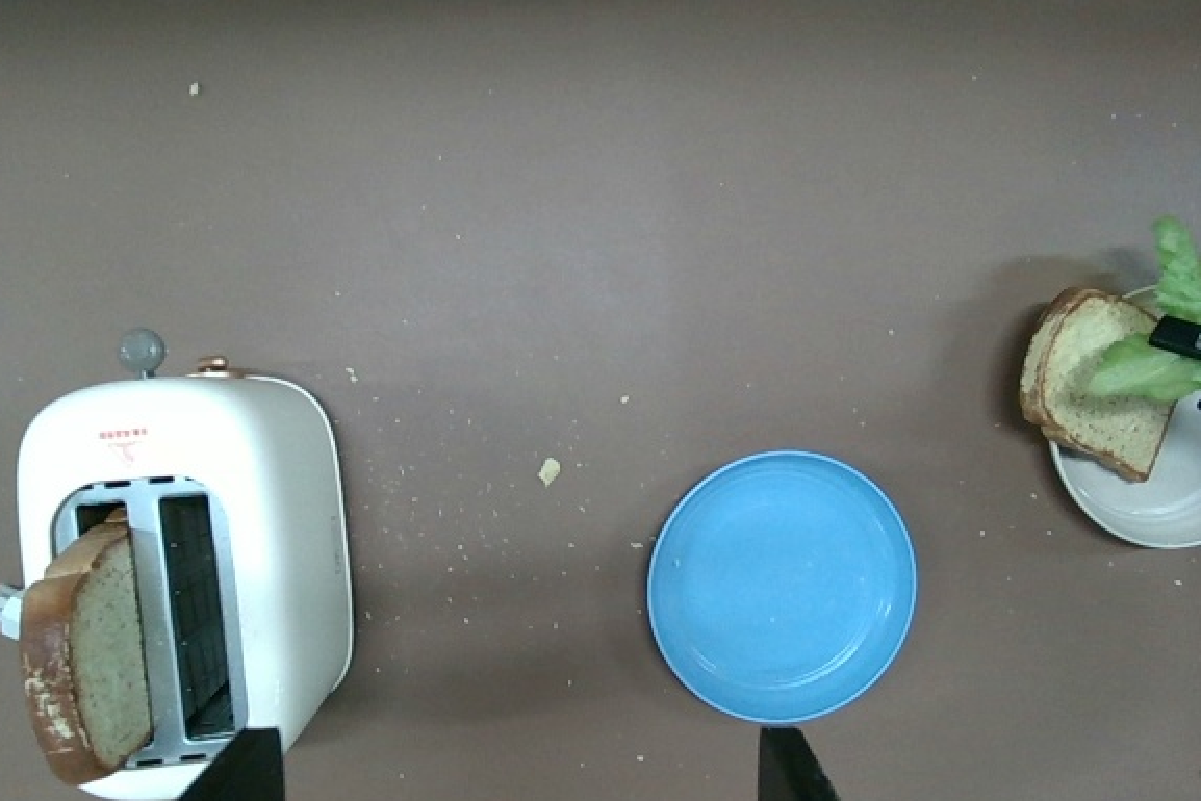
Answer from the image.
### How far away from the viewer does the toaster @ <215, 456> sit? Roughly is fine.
Maybe 41 centimeters.

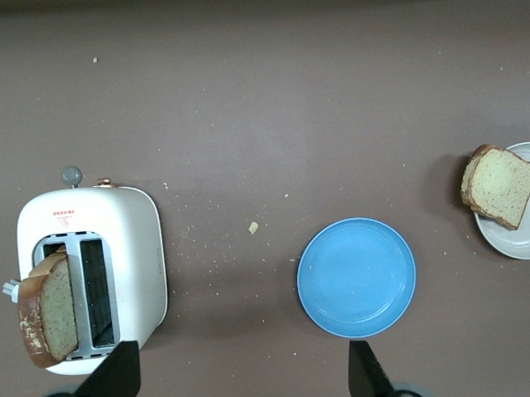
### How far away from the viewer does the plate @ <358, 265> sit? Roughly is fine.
Maybe 59 centimeters.

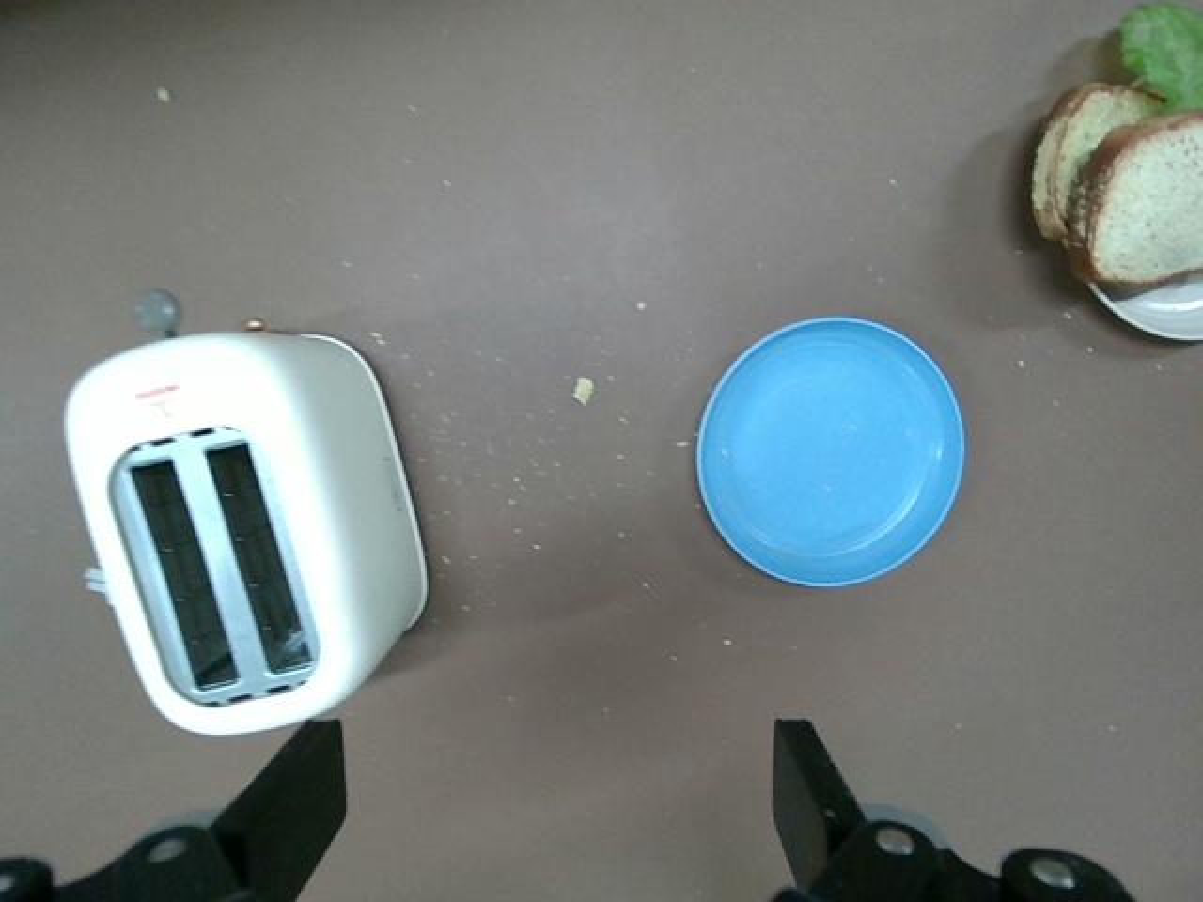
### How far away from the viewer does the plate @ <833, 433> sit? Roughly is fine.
Maybe 55 centimeters.

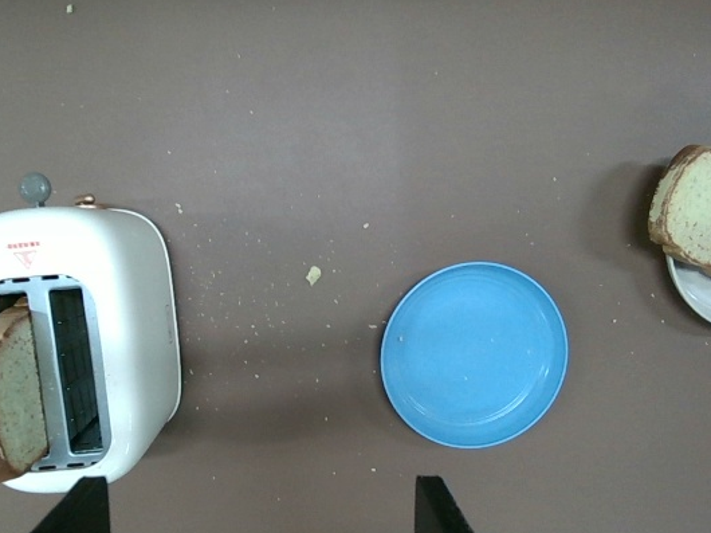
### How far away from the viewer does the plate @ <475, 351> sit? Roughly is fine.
Maybe 56 centimeters.

